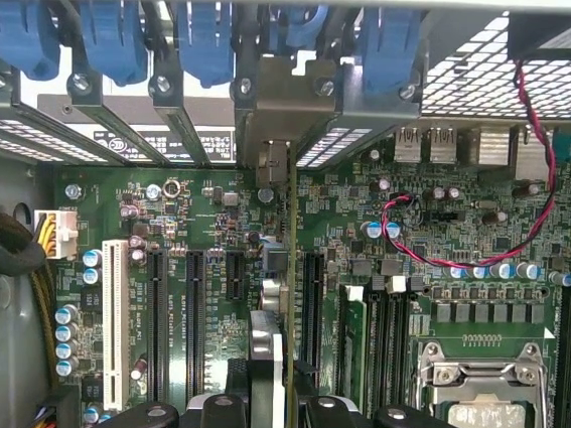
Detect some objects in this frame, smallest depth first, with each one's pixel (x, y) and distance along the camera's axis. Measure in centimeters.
- blue plastic clip: [113, 37]; 8.3 cm
- blue plastic clip: [389, 38]; 8.4 cm
- blue plastic clip: [205, 52]; 8.7 cm
- blue plastic clip: [301, 32]; 9.0 cm
- white power connector: [65, 228]; 19.2 cm
- white PCI slot: [115, 315]; 19.8 cm
- silver capacitor: [529, 271]; 20.7 cm
- silver capacitor: [500, 270]; 20.7 cm
- black expansion slot: [195, 260]; 20.8 cm
- black expansion slot: [313, 268]; 20.8 cm
- black expansion slot: [235, 260]; 20.8 cm
- black expansion slot: [157, 300]; 20.9 cm
- black expansion slot: [397, 314]; 21.0 cm
- black expansion slot: [376, 319]; 21.1 cm

